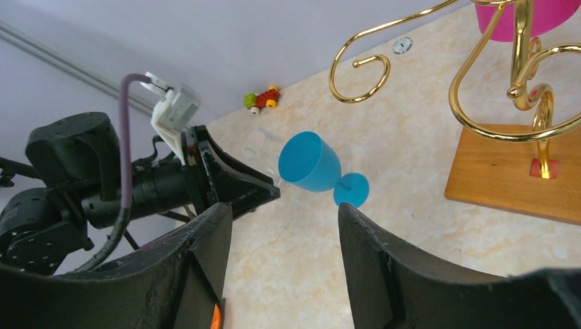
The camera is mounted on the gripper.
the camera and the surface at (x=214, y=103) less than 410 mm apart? No.
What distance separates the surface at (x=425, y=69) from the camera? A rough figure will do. The camera is 563 mm from the surface at (x=425, y=69).
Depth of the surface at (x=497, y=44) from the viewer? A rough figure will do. Somewhere near 492 mm.
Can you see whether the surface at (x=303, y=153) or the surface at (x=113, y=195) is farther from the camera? The surface at (x=303, y=153) is further.
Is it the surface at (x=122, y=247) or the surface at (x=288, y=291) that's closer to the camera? The surface at (x=288, y=291) is closest.
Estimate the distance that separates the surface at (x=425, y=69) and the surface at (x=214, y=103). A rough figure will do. Somewhere around 627 mm.
